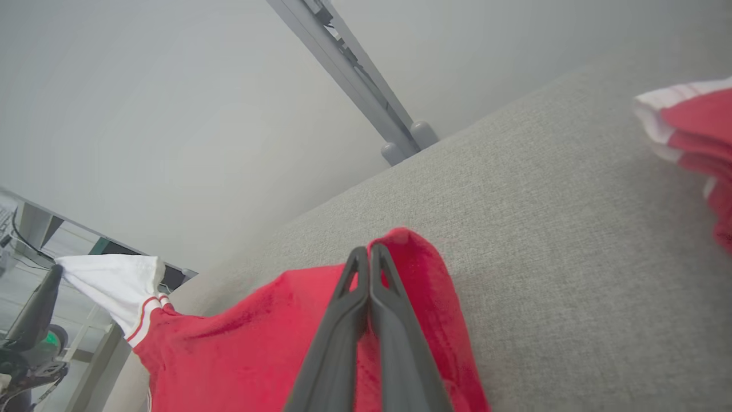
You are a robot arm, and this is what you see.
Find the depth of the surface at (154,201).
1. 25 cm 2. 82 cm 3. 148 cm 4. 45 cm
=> 2
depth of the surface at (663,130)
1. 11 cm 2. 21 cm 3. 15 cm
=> 1
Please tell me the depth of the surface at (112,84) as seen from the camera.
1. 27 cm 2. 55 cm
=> 2
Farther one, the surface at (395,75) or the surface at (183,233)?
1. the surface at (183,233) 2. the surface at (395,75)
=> 1
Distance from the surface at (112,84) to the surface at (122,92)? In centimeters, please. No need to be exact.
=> 2 cm
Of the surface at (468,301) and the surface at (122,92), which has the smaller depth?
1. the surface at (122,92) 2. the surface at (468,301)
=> 2
